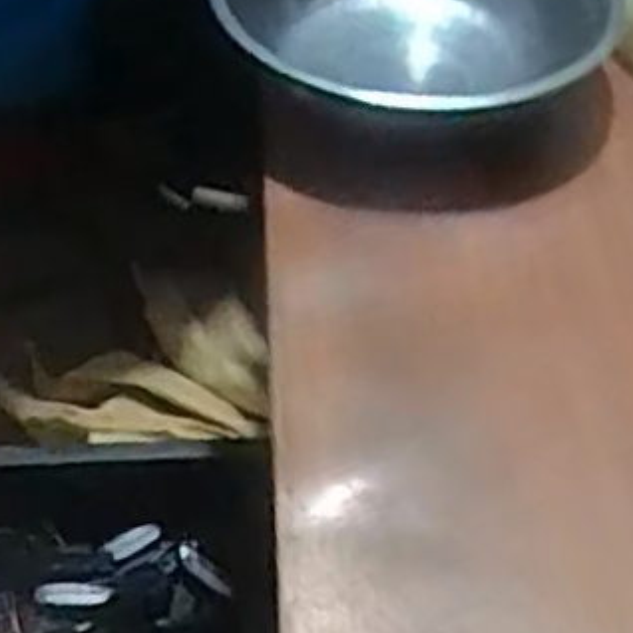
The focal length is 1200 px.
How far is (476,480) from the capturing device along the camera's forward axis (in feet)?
1.546

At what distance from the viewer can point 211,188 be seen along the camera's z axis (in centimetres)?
141.1

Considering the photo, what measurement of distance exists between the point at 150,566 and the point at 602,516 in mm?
465

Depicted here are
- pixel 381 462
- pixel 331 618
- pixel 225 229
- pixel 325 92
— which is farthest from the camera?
pixel 225 229

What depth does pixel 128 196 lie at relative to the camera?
1385 mm

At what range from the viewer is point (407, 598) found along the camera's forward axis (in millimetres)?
433

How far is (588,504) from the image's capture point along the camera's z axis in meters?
0.469

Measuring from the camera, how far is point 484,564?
1.457 feet

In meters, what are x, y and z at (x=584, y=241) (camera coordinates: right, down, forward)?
(0.129, -0.036, 0.577)

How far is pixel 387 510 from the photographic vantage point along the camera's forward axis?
0.458m

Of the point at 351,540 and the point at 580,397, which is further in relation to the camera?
the point at 580,397

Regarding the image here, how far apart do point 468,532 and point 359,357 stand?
0.306ft

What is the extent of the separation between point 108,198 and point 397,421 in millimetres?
946

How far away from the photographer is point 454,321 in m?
0.527

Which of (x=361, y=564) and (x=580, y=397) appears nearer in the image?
(x=361, y=564)

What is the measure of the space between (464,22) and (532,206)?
0.523ft

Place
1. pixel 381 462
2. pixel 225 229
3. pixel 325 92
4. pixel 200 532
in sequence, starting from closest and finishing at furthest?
1. pixel 381 462
2. pixel 325 92
3. pixel 200 532
4. pixel 225 229

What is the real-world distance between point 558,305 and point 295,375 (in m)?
0.131

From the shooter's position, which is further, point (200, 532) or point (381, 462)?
point (200, 532)

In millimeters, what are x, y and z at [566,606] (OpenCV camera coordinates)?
(92, 107, 435)

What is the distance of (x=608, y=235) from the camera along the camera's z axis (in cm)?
58.0

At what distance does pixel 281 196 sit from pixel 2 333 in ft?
2.047

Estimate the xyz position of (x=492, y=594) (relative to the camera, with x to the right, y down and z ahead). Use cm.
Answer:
(6.5, 10.2, 43.6)
